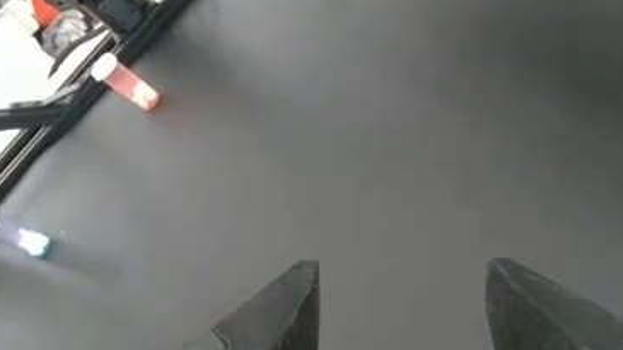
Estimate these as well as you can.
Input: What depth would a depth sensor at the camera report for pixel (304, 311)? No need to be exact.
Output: 0.08 metres
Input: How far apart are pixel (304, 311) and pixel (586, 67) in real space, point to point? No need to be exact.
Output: 0.26 metres
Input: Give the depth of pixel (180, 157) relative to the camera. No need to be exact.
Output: 0.48 metres
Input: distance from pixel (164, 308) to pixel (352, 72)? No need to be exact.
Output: 0.21 metres
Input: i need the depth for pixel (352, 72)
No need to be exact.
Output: 0.40 metres
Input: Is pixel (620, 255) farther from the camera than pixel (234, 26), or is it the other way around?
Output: Pixel (234, 26)
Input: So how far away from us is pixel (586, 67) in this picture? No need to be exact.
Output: 0.28 metres
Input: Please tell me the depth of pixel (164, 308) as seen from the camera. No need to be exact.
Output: 0.39 metres
